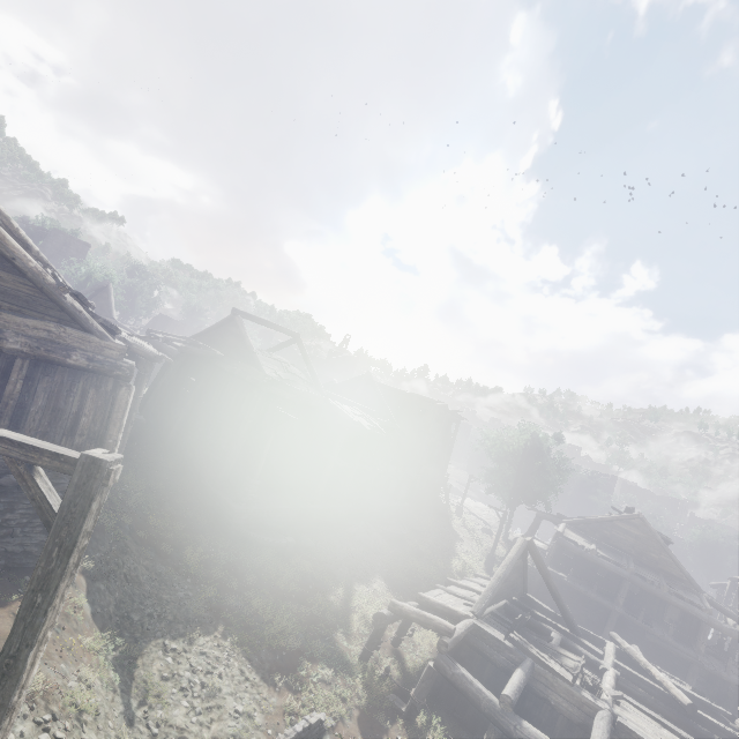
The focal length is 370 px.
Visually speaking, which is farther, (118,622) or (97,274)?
(97,274)

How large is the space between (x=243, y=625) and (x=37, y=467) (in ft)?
37.1

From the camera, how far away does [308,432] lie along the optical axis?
22609 millimetres

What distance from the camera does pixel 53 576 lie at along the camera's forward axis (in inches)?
148

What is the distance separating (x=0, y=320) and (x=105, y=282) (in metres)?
33.0

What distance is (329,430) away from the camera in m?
24.0

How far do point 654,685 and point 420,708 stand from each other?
424 inches

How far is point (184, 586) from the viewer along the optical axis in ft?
41.5

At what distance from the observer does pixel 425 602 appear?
15.4 metres

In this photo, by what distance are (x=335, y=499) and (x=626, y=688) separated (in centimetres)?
1572

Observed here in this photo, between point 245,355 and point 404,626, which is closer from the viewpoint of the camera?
point 404,626

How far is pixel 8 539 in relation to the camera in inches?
326

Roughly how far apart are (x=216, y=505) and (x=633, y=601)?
2861 centimetres

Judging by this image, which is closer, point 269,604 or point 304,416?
point 269,604

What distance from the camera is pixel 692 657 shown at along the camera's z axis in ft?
72.1

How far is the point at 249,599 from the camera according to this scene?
13484 millimetres

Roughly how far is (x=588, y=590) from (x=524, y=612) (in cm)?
1182

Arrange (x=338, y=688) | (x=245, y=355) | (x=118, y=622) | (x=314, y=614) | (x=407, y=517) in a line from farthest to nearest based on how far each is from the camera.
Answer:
(x=407, y=517) > (x=245, y=355) > (x=314, y=614) > (x=338, y=688) > (x=118, y=622)

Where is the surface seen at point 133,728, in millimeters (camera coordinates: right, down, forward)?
(-5098, 7740, 7977)

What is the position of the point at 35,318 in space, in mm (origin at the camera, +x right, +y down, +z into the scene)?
(-7238, -1112, 8000)

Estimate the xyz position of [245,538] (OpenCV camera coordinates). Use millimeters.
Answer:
(-5611, 7647, 16703)

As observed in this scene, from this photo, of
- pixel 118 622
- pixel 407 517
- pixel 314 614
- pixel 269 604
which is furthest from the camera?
pixel 407 517

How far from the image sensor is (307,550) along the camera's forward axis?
61.1ft
